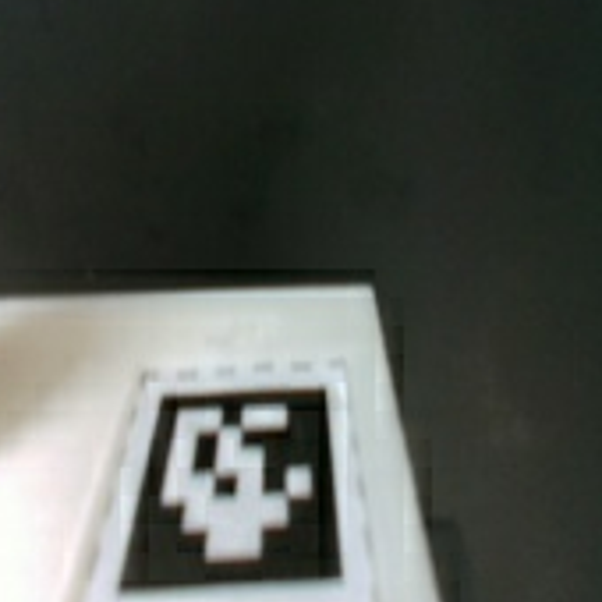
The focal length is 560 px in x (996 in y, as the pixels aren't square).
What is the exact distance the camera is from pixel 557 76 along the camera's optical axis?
0.126 meters

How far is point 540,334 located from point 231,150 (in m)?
0.079

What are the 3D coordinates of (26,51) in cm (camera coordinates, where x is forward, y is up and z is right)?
(12.6, 3.2, -6.2)

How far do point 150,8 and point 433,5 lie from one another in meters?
0.063

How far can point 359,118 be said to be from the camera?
0.128 meters

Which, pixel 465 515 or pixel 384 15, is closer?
pixel 384 15

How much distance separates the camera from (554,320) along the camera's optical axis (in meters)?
0.138

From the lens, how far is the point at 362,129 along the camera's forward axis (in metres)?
0.129

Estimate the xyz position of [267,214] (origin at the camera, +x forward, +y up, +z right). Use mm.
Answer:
(133, 12, -8)

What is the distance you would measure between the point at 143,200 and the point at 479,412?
0.290 feet

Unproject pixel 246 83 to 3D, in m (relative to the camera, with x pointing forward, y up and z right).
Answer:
(0.127, 0.028, -0.013)

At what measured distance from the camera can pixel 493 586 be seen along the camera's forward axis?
0.502 ft

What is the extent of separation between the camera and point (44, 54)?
0.126m

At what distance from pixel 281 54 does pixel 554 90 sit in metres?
0.062

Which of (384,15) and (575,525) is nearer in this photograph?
(384,15)

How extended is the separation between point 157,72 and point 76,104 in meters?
0.020

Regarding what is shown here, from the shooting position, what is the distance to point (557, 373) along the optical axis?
0.141m

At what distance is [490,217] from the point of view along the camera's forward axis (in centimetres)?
13.3

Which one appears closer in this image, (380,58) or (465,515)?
(380,58)

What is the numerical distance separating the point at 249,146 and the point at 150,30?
2.6 cm

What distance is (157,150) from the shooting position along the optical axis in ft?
0.426
